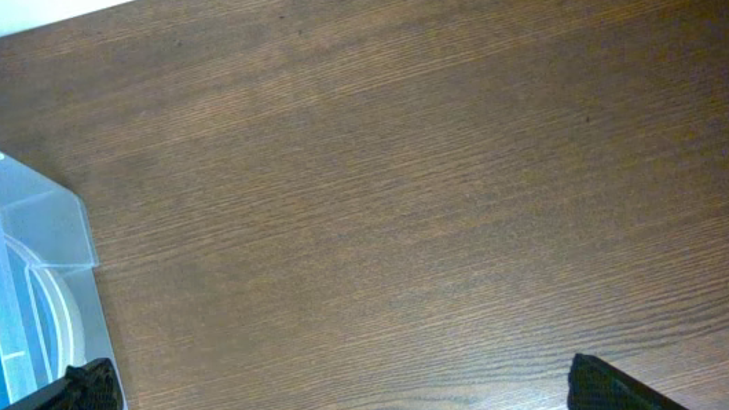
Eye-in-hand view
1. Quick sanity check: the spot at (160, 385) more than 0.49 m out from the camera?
no
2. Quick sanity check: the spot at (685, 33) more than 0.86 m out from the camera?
no
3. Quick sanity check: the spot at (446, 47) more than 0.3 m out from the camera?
yes
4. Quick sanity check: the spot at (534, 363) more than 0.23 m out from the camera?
yes
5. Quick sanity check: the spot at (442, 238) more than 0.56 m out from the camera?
no
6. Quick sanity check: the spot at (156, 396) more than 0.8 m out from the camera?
no
